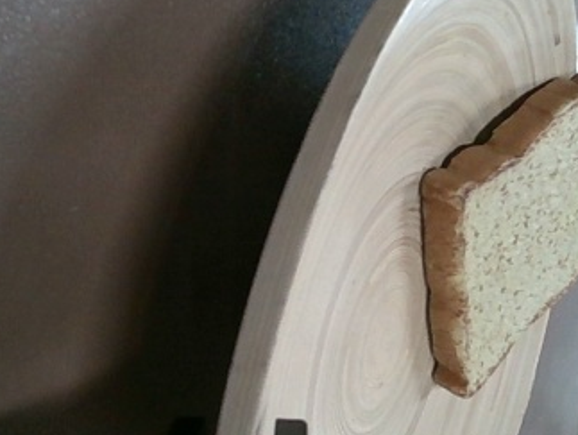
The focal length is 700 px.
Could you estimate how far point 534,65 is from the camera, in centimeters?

29

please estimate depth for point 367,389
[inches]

10

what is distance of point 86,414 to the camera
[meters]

0.16

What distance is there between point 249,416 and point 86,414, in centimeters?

5

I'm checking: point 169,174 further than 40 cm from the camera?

no

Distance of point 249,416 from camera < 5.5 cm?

no

